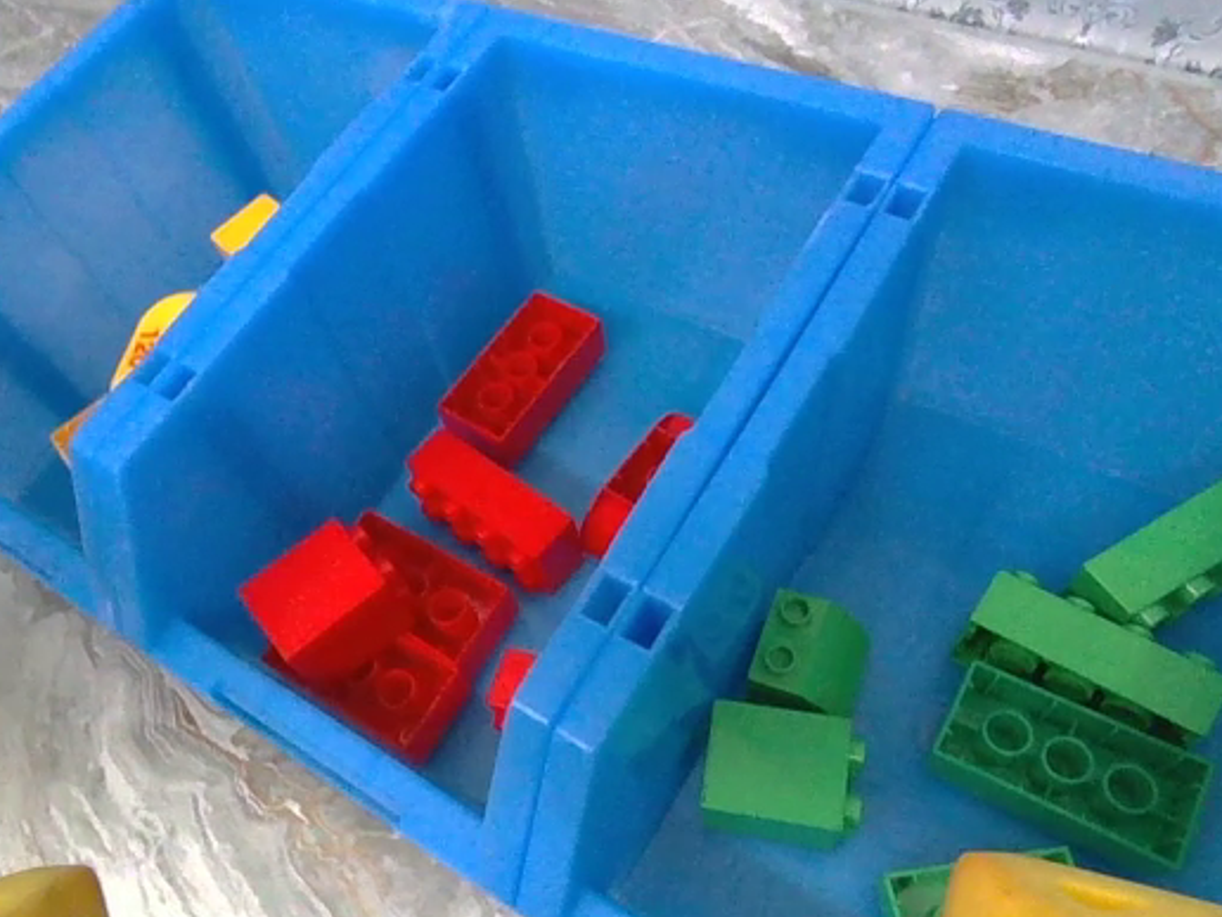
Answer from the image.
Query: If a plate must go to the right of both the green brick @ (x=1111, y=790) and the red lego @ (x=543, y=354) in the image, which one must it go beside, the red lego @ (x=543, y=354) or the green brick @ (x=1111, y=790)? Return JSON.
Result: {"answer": "the green brick"}
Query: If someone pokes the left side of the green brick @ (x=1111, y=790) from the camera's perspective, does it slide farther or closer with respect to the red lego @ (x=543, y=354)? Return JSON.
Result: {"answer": "farther"}
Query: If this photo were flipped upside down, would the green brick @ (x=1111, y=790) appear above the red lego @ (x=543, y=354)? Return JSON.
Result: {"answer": "yes"}
